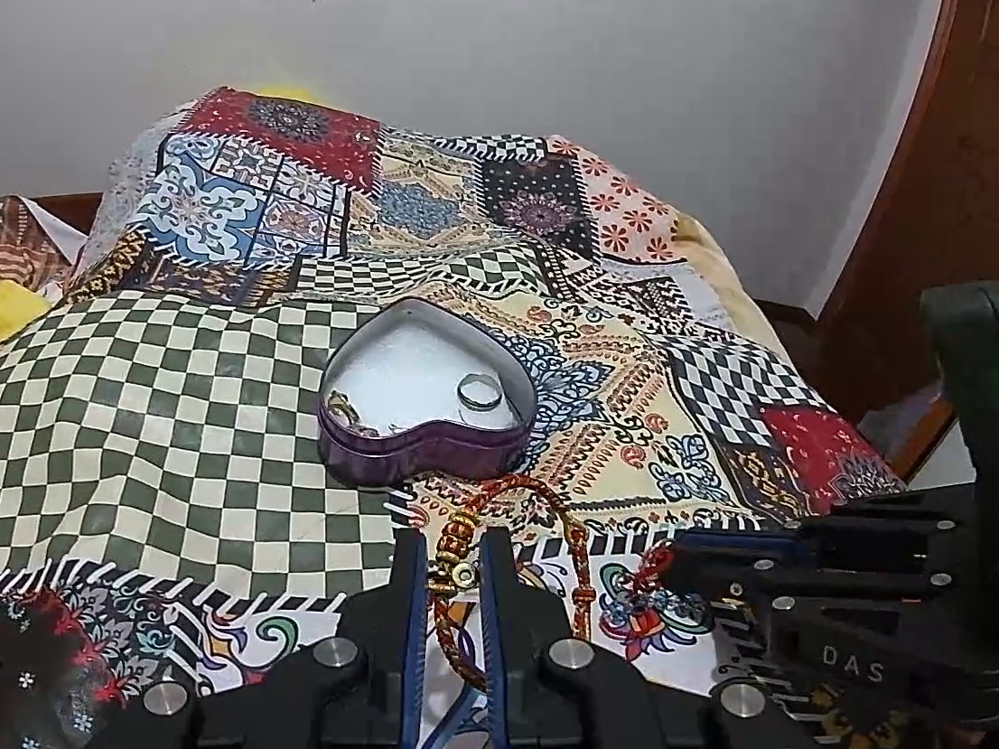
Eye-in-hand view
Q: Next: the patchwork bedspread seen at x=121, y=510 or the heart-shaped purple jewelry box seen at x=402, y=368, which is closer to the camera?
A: The patchwork bedspread.
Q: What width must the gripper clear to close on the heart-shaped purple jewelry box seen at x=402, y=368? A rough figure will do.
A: ~10 centimeters.
